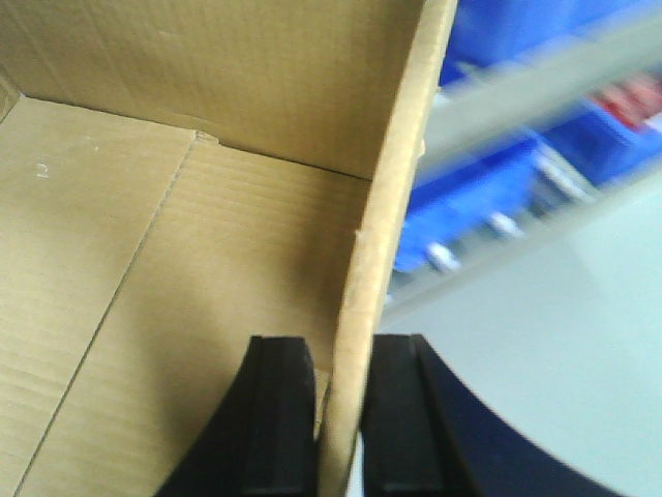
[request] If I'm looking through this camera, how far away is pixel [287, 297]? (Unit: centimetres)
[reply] Estimated at 29.7 centimeters.
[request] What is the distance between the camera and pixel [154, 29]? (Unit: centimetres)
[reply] Its depth is about 26.8 centimeters.
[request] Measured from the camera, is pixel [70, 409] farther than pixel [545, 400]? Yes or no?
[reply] No.
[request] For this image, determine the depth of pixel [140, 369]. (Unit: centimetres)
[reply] Around 28.1 centimeters.
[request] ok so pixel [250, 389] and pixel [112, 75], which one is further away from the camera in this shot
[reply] I'd go with pixel [112, 75].
